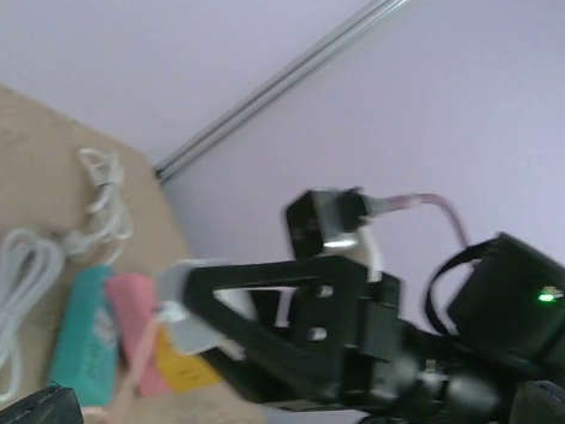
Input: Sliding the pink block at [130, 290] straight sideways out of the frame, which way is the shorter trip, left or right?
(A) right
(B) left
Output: B
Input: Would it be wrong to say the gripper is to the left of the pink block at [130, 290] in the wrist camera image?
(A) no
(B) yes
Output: B
